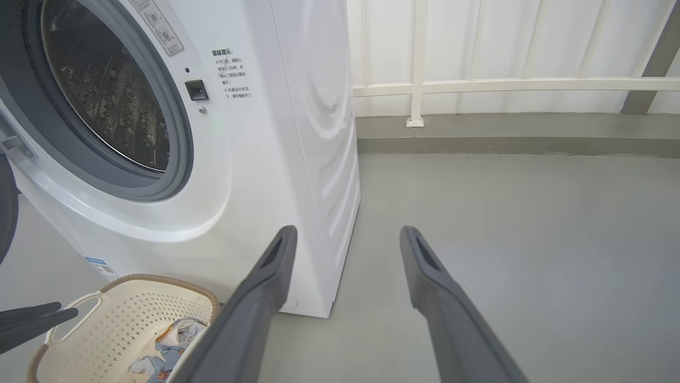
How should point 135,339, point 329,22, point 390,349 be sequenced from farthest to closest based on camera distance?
point 135,339
point 390,349
point 329,22

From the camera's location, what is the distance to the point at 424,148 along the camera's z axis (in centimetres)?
102.5

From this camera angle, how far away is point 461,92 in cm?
106.5

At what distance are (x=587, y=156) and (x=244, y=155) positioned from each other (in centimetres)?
114.2

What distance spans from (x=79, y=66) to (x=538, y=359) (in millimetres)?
974

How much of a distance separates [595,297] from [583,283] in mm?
32

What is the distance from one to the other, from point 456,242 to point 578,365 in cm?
31.4

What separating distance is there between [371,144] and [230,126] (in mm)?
813

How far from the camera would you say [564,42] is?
0.853m

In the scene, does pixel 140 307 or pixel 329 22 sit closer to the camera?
pixel 329 22

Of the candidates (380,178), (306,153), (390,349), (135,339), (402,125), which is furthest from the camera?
(402,125)

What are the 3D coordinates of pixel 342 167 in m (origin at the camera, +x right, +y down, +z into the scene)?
(0.002, -0.051, 0.571)

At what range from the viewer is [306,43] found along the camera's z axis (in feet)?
1.126

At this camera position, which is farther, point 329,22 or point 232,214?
point 329,22

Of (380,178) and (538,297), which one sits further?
(380,178)

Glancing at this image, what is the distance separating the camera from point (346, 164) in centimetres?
61.2

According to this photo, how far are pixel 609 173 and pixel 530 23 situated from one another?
553 millimetres

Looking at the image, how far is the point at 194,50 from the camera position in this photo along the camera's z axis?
26.8 cm

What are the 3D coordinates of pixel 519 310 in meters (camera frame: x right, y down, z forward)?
(0.348, 0.234, 0.501)

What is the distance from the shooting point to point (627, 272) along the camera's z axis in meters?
0.524

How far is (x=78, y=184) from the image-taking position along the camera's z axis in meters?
0.449

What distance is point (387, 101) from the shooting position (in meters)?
1.112

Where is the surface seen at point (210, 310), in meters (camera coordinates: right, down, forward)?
(-0.242, 0.220, 0.474)
